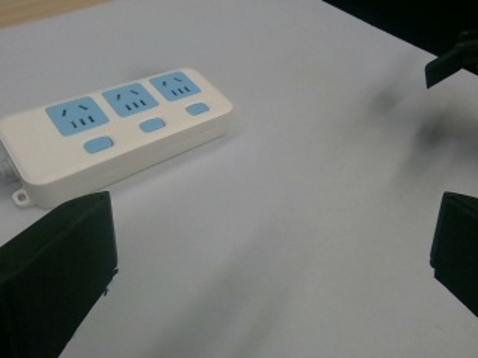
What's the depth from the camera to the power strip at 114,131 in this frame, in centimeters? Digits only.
23.5
